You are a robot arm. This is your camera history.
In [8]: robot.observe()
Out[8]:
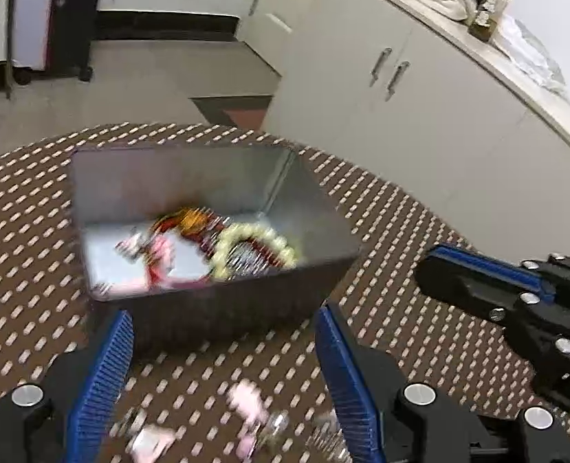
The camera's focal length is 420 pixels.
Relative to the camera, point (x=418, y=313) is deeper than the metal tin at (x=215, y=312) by 10.6 cm.
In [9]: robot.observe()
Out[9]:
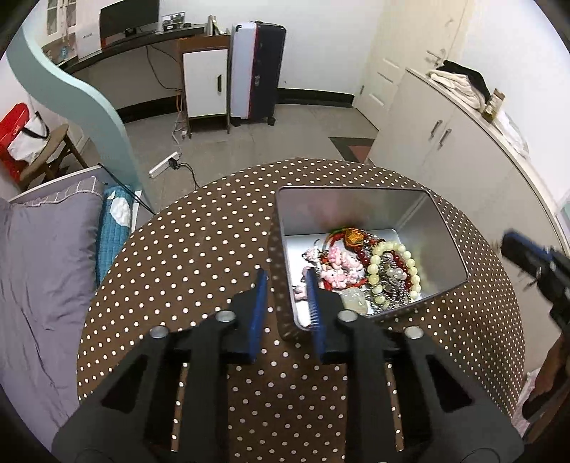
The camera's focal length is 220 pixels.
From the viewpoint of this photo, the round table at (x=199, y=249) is 18.0 cm away.
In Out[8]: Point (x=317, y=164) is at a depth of 38.7 cm.
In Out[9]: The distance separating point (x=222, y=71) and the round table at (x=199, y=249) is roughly 128.8 cm.
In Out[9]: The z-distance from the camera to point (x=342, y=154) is 148.1 cm.
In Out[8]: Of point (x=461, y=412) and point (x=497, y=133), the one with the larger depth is point (x=497, y=133).
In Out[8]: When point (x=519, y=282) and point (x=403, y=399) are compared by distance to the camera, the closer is point (x=403, y=399).
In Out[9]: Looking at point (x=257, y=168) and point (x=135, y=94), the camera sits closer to point (x=257, y=168).
